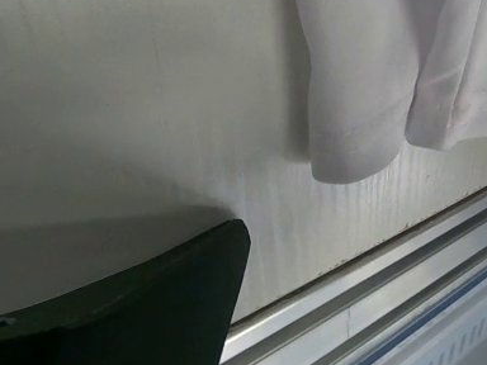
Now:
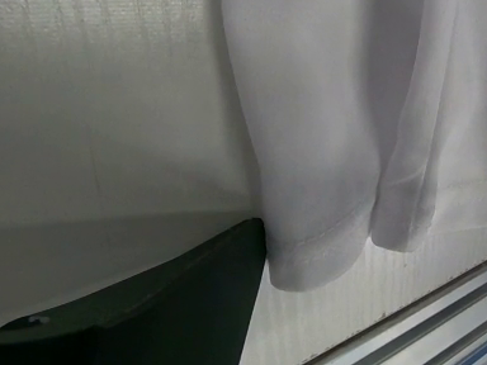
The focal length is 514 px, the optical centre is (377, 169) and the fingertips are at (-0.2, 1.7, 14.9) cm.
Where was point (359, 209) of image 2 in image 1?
[399, 106]
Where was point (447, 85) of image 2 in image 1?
out of view
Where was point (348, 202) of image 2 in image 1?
[389, 96]
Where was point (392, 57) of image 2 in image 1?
out of view
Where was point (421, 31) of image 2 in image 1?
out of view
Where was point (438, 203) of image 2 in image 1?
[471, 105]
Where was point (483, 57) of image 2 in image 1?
out of view
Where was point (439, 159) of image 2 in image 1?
[476, 57]
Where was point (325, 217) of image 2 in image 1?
[369, 109]
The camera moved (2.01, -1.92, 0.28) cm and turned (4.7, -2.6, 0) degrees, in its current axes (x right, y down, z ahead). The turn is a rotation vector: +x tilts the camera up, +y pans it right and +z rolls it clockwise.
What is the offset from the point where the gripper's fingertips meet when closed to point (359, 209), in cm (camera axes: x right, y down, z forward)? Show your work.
Same point in image 1: (399, 106)
Lens distortion: small
Corrected for the turn = (399, 106) rotated by (-4.7, 2.6, 0) degrees = (422, 148)
Parallax in x = 422 - 359 = 63 px
Pixels from centre = 422 - 377 = 45 px
Depth = (focal length × move right - pixels from centre × move ahead) / parallax = (514 × 2.01 - 45 × 0.28) / 63 = (1033.14 - 12.6) / 63 = 1020.54 / 63 = 16.2 cm
Right of the camera = (x - centre x) × depth / focal length = (359 - 377) × 16.2 / 514 = -0.6 cm
Down from the camera = (y - centre y) × depth / focal length = (209 - 169) × 16.2 / 514 = 1.3 cm
Offset = (right, down, depth) - fingertips = (-0.6, 1.3, 16.2) - (-0.2, 1.7, 14.9) = (-0.4, -0.4, 1.3) cm
If I closed now, would that point be between the fingertips? maybe
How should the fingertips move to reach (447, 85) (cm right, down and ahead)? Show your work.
Same point in image 1: out of view, so can't triangulate
Estimated depth ≈ 15.8 cm
Right of the camera = (x - centre x) × depth / focal length = (447 - 377) × 15.8 / 514 = 2.2 cm
Down from the camera = (y - centre y) × depth / focal length = (85 - 169) × 15.8 / 514 = -2.6 cm
Offset = (right, down, depth) - fingertips = (2.2, -2.6, 15.8) - (-0.2, 1.7, 14.9) = (2.4, -4.3, 0.9) cm
If I closed now, would that point be between the fingertips? no
